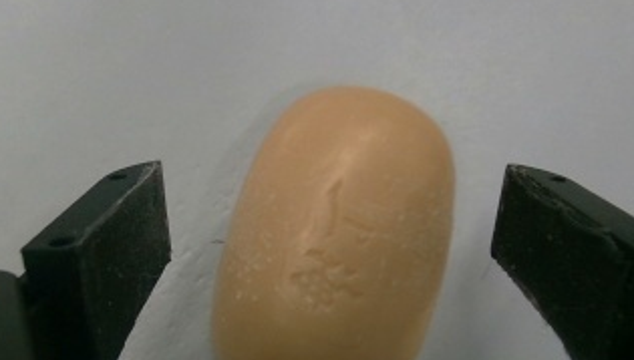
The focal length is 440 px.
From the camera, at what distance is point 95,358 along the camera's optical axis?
7.1 centimetres

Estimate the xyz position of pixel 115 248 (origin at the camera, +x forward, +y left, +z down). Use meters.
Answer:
(0.078, 0.037, 0.013)

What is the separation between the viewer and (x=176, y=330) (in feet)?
0.421

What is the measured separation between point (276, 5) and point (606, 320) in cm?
12.8

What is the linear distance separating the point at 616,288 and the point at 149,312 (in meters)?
0.117

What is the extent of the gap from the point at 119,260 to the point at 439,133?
8.8 centimetres

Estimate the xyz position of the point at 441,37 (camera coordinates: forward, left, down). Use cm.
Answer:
(14.8, -4.1, -4.7)

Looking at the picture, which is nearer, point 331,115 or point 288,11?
point 331,115

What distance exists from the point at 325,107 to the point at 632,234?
74mm

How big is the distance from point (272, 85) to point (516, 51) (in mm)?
81

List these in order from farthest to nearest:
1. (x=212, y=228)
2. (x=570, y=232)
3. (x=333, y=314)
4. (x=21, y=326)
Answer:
1. (x=212, y=228)
2. (x=333, y=314)
3. (x=570, y=232)
4. (x=21, y=326)

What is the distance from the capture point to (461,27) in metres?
0.149

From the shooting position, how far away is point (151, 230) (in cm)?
9.4

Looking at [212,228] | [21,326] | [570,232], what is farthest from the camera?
[212,228]

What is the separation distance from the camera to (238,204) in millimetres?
116

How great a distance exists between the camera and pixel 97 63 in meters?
0.144

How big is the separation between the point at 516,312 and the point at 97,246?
0.117 metres

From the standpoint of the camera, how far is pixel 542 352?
0.129 m

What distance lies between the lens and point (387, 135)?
11.4cm

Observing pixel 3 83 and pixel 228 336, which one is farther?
pixel 3 83

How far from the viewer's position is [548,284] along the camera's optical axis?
0.289 ft

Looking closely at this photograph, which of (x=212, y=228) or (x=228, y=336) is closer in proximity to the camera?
(x=228, y=336)

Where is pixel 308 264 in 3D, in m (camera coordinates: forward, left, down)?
(0.105, 0.002, 0.021)
